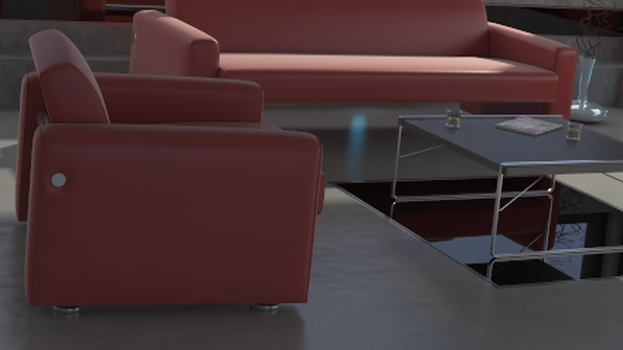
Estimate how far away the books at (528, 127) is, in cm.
648.7
